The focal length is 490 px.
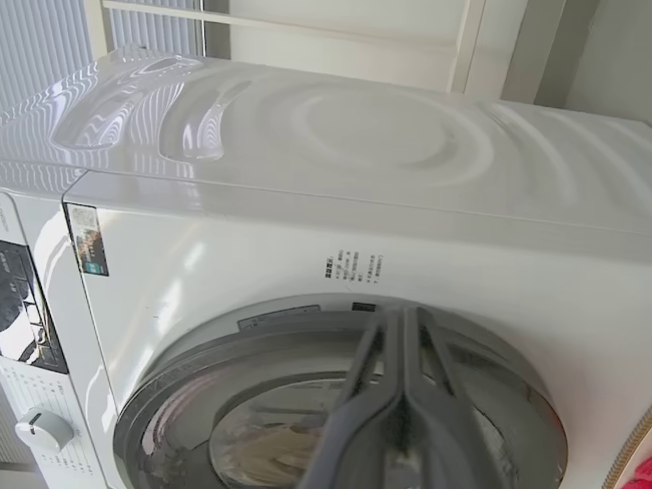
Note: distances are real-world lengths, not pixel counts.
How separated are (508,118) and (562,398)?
385mm

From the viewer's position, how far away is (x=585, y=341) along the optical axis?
43.9 cm

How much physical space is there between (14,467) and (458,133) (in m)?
2.454

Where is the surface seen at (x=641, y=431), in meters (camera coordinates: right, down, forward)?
(0.343, 0.205, 0.498)

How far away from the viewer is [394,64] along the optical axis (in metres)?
1.233

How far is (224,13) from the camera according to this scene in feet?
3.967

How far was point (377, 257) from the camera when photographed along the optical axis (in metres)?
0.406

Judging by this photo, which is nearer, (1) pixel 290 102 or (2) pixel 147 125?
(2) pixel 147 125

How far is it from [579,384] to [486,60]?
967 millimetres

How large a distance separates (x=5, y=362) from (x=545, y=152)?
626 mm

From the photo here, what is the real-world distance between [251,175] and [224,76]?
0.899 ft

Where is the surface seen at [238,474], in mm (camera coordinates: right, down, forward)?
(-100, 268, 589)

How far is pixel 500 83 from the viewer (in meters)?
1.240

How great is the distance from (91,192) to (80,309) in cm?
11.9

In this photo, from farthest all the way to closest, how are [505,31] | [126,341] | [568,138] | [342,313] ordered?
[505,31] → [568,138] → [126,341] → [342,313]

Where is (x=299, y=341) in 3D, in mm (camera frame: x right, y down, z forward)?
(-21, 79, 408)

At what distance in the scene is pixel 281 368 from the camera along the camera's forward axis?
0.445 m

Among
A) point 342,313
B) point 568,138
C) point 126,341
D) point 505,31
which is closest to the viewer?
point 342,313

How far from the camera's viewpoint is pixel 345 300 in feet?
1.434

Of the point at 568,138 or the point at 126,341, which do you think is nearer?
the point at 126,341

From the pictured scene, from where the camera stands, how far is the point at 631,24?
816 mm

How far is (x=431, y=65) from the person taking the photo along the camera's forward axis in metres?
1.224

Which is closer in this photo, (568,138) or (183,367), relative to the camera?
(183,367)
